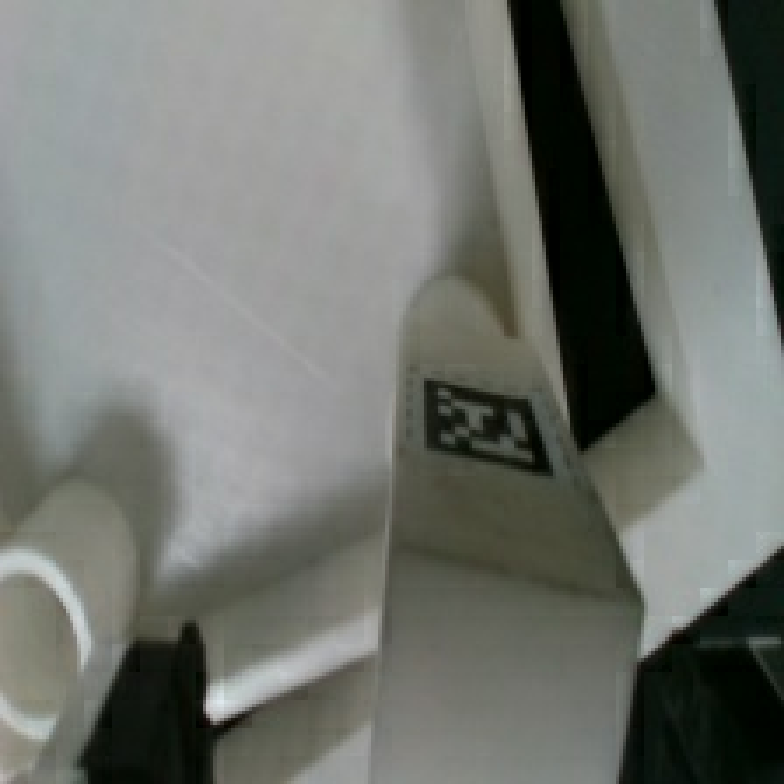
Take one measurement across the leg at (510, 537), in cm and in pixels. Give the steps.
True span ≈ 3.1 cm
Edge pixels: (389, 528), (619, 546)
Apparent span = √((619 - 389)² + (546 - 528)²) = 231 px
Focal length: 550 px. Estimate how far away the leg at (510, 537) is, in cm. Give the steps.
Distance = focal length × true span / apparent span = 550 × 3.1 / 231 = 7.4 cm
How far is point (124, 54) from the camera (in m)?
0.141
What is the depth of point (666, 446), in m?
0.139
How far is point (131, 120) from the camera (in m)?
0.144
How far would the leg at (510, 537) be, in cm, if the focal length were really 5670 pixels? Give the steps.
Distance = focal length × true span / apparent span = 5670 × 3.1 / 231 = 76.1 cm
